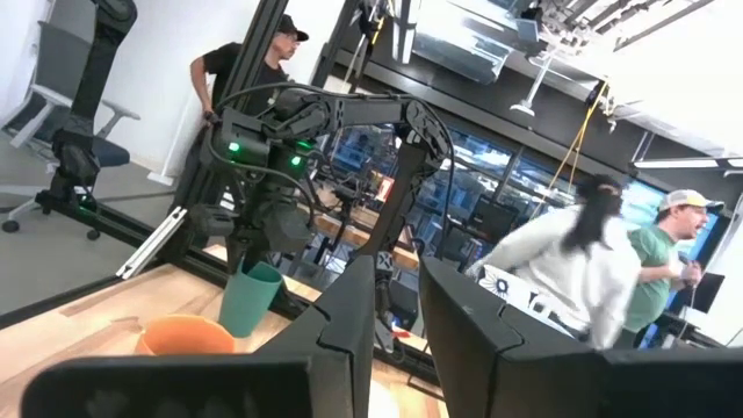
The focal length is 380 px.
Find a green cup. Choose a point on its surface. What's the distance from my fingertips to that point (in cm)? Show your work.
Where the fingertips would meet: pixel (406, 269), depth ≈ 10.9 cm
Green cup: pixel (251, 288), depth ≈ 54.2 cm
Ahead = object depth - fingertip depth = 54.2 - 10.9 = 43.3 cm
Right of the fingertips ≈ -18.1 cm
Down from the fingertips ≈ 10.1 cm
Straight-line distance = √(ahead² + right² + down²) = √(43.3² + (-18.1)² + 10.1²) = 48.0 cm
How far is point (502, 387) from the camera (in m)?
0.060
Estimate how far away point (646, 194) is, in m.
4.360
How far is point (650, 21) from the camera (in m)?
2.883
